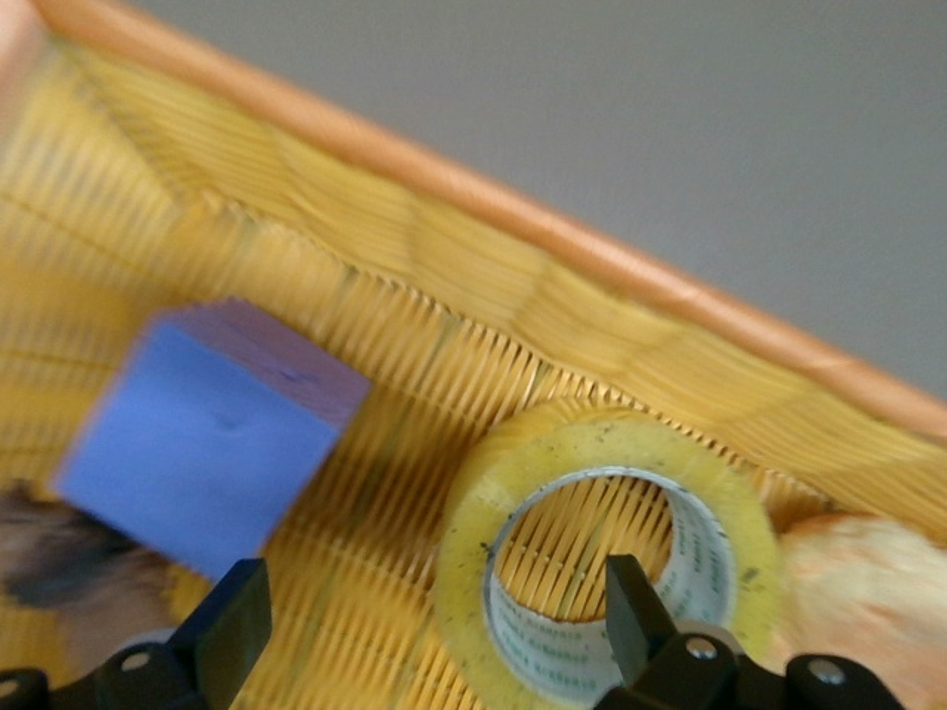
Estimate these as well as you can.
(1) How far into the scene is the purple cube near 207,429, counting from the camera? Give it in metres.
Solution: 0.163 metres.
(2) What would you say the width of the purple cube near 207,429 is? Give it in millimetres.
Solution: 61 millimetres.
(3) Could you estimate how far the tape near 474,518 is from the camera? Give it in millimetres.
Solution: 177 millimetres.
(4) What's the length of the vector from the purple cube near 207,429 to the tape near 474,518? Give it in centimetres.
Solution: 8.3 centimetres.
